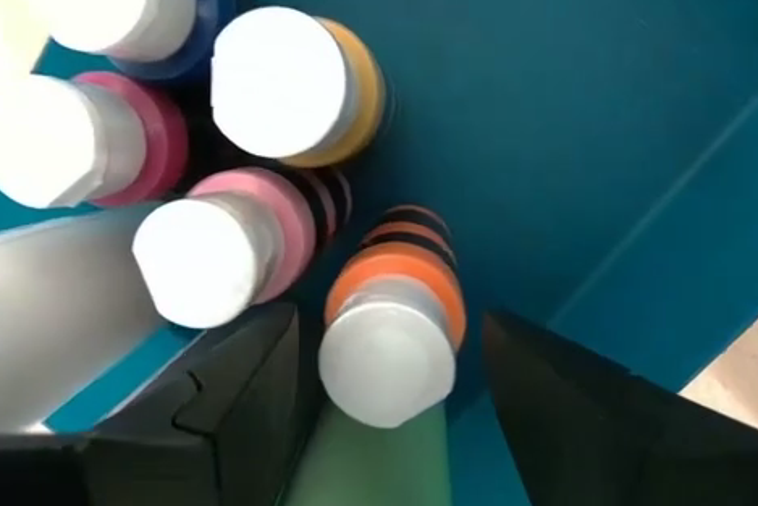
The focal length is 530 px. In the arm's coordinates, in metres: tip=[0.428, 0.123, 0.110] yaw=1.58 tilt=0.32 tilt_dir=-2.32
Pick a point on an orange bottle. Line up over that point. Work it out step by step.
Orange bottle: pixel (387, 328)
Going straight down, the gripper lands at: (392, 327)
Error right in the image ≈ 0.001 m
Error up in the image ≈ 0.002 m
Image right, in the arm's axes = (cos(yaw), sin(yaw)) = (cos(1.58), sin(1.58)) = (-0.009, 1.000)
Image up, in the arm's axes = (-sin(yaw), cos(yaw)) = (-1.000, -0.009)
Move = error right × image right + error up × image up = 0.001 × (-0.009, 1.000) + 0.002 × (-1.000, -0.009) = (-0.002, 0.001) m
Goal = tip + move = (0.428, 0.123) + (-0.002, 0.001) = (0.426, 0.124) m
Distance to move = √((-0.002)² + 0.001²) = 0.002 m
Lined up already (within 0.02 m)? 0.002 < 0.02, so yes
